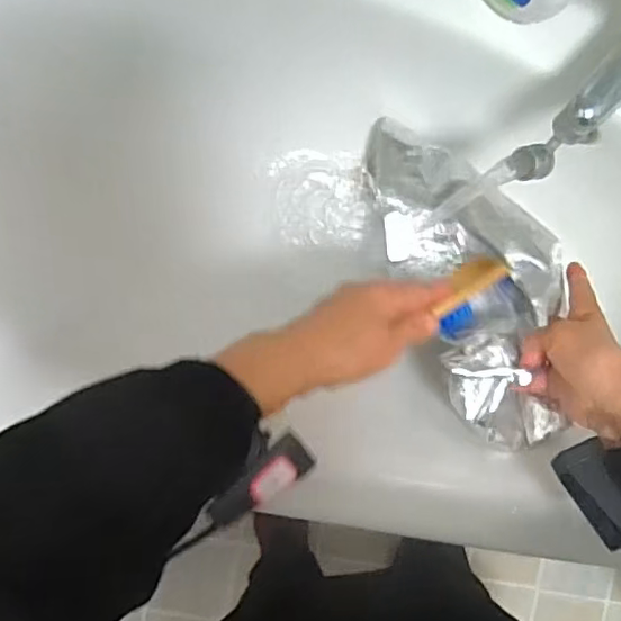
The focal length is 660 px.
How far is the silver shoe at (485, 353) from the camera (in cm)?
57.4
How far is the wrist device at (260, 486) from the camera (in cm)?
40.4
